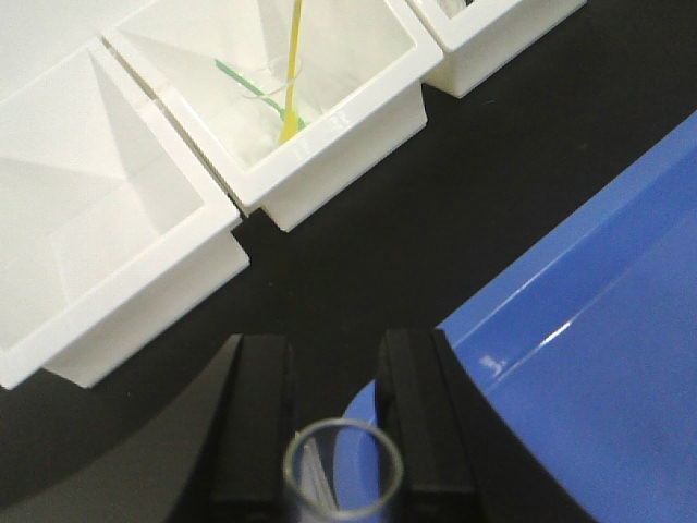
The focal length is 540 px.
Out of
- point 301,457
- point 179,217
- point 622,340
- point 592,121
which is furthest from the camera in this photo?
point 179,217

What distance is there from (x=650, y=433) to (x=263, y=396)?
0.18 meters

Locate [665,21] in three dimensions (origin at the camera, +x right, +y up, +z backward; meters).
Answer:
(0.220, 0.146, -0.358)

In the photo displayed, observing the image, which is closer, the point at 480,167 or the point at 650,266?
the point at 650,266

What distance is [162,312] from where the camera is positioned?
333 millimetres

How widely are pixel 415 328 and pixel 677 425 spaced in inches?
4.61

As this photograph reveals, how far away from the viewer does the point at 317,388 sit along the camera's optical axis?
27.6cm

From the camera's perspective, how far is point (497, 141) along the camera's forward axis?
0.34m

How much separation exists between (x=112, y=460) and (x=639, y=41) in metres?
0.40

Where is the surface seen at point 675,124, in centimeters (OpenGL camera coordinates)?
(18.7, 6.3, -29.7)

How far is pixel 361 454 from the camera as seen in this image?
0.10m

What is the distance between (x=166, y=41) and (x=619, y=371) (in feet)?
1.33

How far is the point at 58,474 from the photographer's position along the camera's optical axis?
11.99 inches

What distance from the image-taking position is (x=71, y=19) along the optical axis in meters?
0.42

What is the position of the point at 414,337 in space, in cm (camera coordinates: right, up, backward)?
(1.7, -2.1, -11.5)

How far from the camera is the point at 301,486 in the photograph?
3.11 inches

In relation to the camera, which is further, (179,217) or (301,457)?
(179,217)

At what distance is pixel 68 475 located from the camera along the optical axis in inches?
11.84

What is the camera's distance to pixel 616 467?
0.20 meters

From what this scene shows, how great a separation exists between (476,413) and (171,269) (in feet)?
0.78

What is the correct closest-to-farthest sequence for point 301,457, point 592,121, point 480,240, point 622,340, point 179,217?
1. point 301,457
2. point 622,340
3. point 480,240
4. point 592,121
5. point 179,217

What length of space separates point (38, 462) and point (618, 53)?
0.44 m

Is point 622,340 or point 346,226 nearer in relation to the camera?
point 622,340
